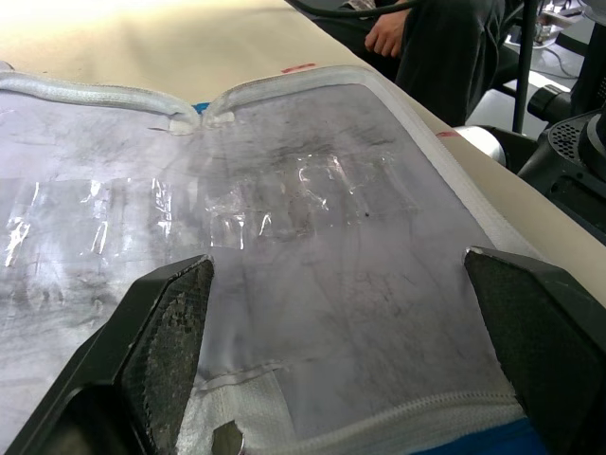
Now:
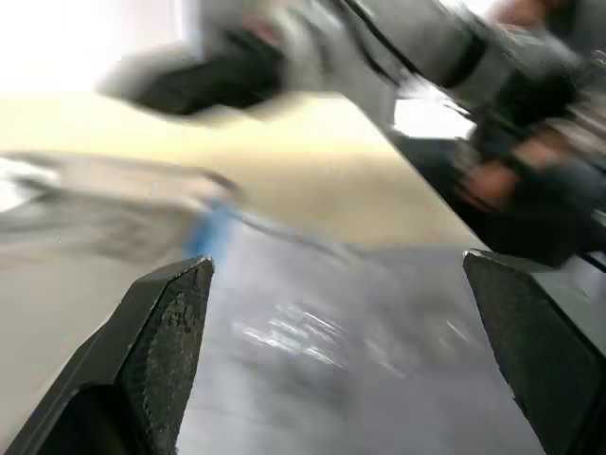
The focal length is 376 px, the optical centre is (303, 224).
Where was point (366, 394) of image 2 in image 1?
hidden
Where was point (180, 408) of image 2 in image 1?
on the gripper
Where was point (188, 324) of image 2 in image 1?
on the gripper
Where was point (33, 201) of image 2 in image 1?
out of view
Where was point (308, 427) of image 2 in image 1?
hidden
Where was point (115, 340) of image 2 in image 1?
on the gripper
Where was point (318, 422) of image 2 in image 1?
hidden
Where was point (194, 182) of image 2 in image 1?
out of view
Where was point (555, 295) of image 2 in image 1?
on the gripper
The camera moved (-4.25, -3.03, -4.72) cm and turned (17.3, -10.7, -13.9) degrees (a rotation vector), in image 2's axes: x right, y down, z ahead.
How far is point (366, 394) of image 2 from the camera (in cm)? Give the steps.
Same point in image 1: hidden, so can't triangulate
Estimated depth ≈ 14.9 cm
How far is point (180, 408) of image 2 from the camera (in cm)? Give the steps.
Same point in image 1: it moves with the camera, so can't triangulate
Estimated depth ≈ 7.2 cm
